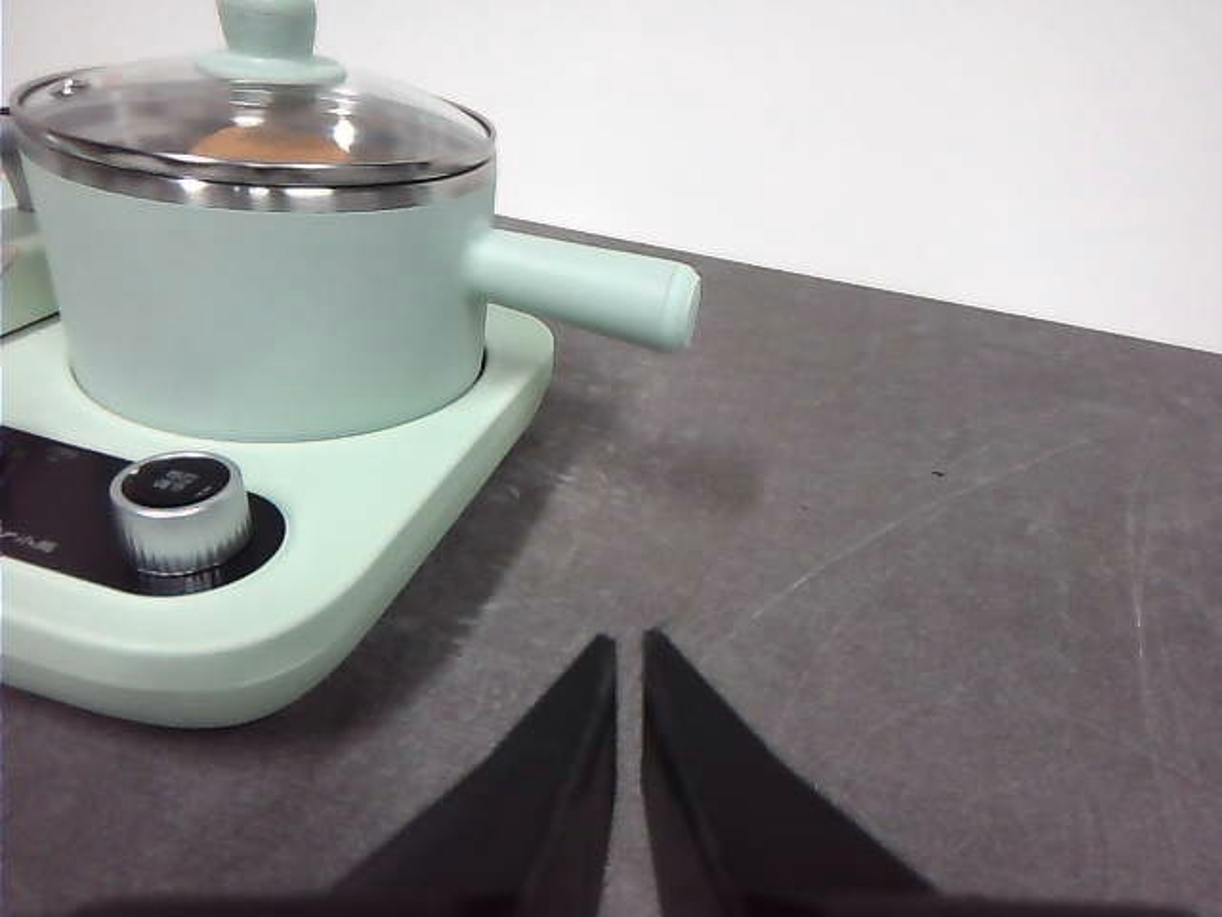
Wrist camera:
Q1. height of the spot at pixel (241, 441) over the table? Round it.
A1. Its height is 0.06m.

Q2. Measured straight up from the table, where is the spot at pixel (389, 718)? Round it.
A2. Its height is 0.00m.

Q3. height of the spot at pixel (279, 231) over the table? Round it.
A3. Its height is 0.13m.

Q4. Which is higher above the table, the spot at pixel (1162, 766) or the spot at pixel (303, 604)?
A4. The spot at pixel (303, 604) is higher.

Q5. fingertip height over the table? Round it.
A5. I'd estimate 0.13m.

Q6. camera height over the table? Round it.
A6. The camera is at 0.22m.

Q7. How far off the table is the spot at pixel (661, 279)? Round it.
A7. Its height is 0.12m.

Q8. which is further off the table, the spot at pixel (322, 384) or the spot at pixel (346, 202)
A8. The spot at pixel (346, 202) is higher.

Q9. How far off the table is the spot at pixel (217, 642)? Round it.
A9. Its height is 0.05m.

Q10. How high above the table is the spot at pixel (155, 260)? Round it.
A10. Its height is 0.12m.

